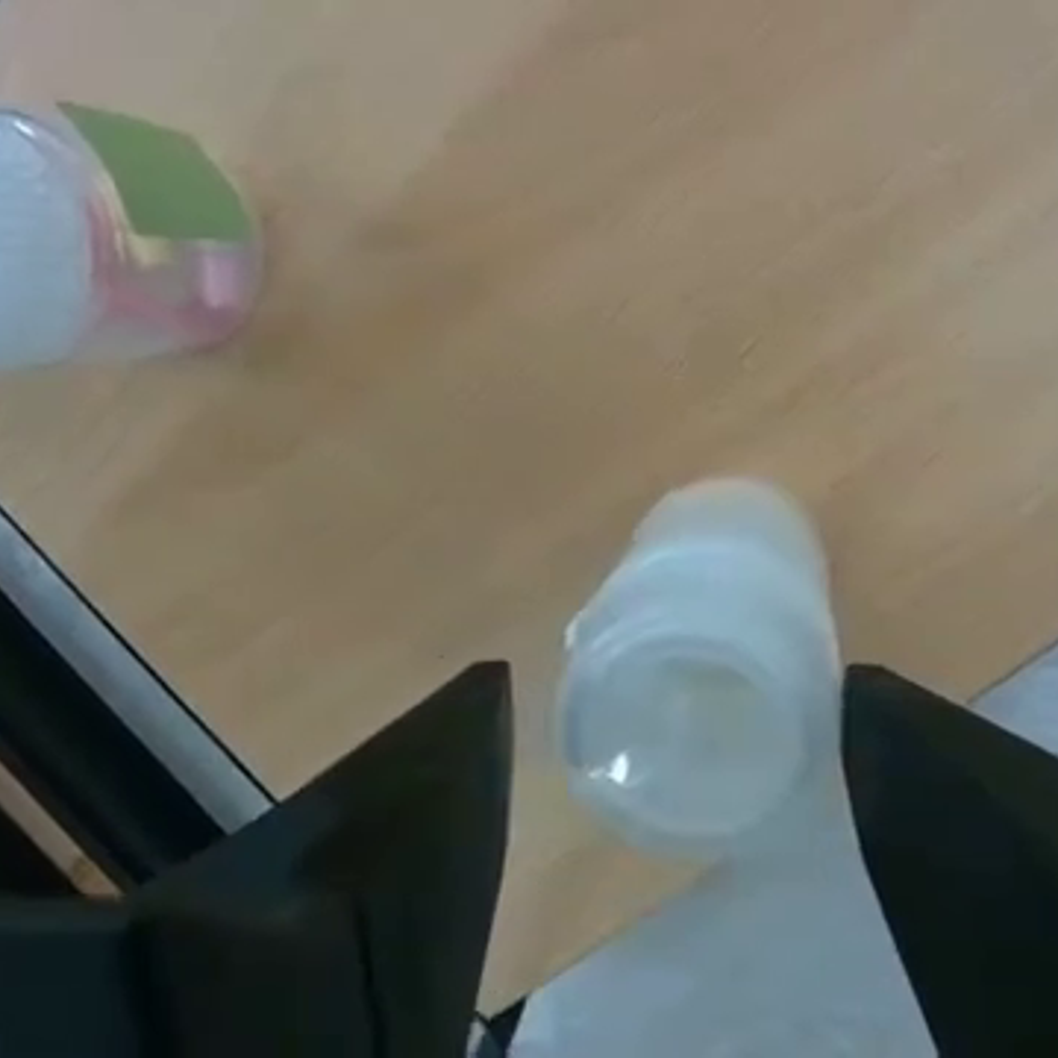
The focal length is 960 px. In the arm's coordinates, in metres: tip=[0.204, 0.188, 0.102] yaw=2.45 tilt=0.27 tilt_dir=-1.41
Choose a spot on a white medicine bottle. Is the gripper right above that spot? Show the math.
White medicine bottle: pixel (695, 674)
Going straight down, the gripper lands at: (681, 704)
Offset right in the image ≈ 0.002 m
Offset up in the image ≈ 0.004 m
Image right, in the arm's axes = (cos(yaw), sin(yaw)) = (cos(2.45), sin(2.45)) = (-0.770, 0.638)
Image up, in the arm's axes = (-sin(yaw), cos(yaw)) = (-0.638, -0.770)
Move = offset right × image right + offset up × image up = 0.002 × (-0.770, 0.638) + 0.004 × (-0.638, -0.770) = (-0.004, -0.002) m
New position = tip + move = (0.204, 0.188) + (-0.004, -0.002) = (0.200, 0.186) m
Length of the move = √((-0.004)² + (-0.002)²) = 0.004 m
Lined up (within 0.02 m)? 0.004 < 0.02, so yes
